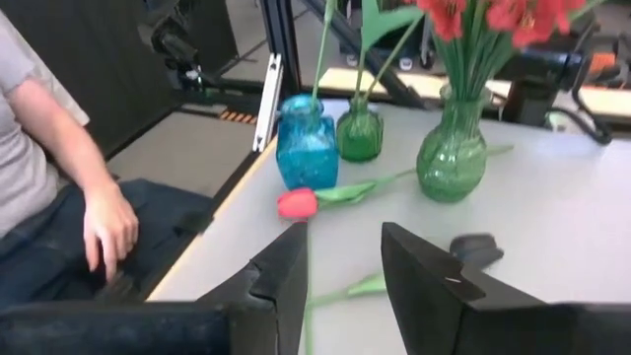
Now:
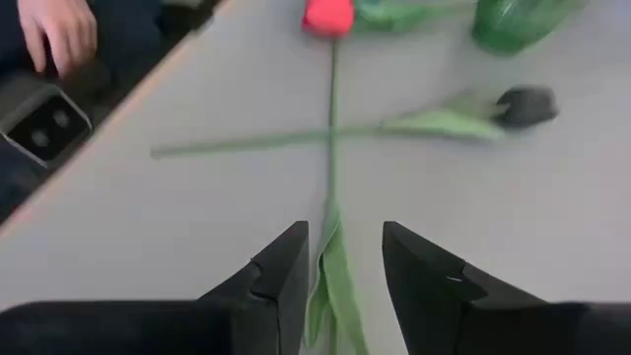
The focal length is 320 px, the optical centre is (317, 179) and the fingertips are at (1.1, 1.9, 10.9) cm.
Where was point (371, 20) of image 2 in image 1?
[331, 200]
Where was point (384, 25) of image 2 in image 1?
[343, 202]
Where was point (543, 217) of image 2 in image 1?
out of view
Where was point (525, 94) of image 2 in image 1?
[467, 242]
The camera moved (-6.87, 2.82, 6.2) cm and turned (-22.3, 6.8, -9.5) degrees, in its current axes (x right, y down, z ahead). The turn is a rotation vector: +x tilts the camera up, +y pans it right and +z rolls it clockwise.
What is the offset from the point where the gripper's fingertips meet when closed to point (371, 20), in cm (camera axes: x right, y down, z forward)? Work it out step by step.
Match in image 1: (331, 200)
Lens distortion: small
Without the rotation = (331, 200) rotated by (22.3, -6.8, 9.5) degrees = (299, 71)
Parallax in x = 299 - 371 = -72 px
Pixels from centre = 299 - 317 = -18 px
Depth = (focal length * move right - pixels from centre * move ahead) / parallax = (320 * (-6.87) - (-18) * 6.2) / (-72) = (-2198.4 - (-111.6)) / (-72) = -2086.8 / (-72) = 29.0 cm
Right of the camera: about 4.9 cm
Down from the camera: about -14.6 cm
From the fingertips = (right, down, depth) - fingertips = (4.9, -14.6, 29.0) - (1.1, 1.9, 10.9) = (3.8, -16.5, 18.1) cm
Between the fingers? no
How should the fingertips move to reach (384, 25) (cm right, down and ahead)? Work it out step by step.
Match in image 1: (343, 202)
Lens distortion: small
Without the rotation = (343, 202) rotated by (22.3, -6.8, 9.5) degrees = (311, 75)
Parallax in x = 311 - 384 = -73 px
Pixels from centre = 311 - 317 = -6 px
Depth = (focal length * move right - pixels from centre * move ahead) / parallax = (320 * (-6.87) - (-6) * 6.2) / (-73) = (-2198.4 - (-37.2)) / (-73) = -2161.2 / (-73) = 29.6 cm
Right of the camera: about 6.2 cm
Down from the camera: about -14.4 cm
From the fingertips = (right, down, depth) - fingertips = (6.2, -14.4, 29.6) - (1.1, 1.9, 10.9) = (5.1, -16.3, 18.7) cm
Between the fingers? no
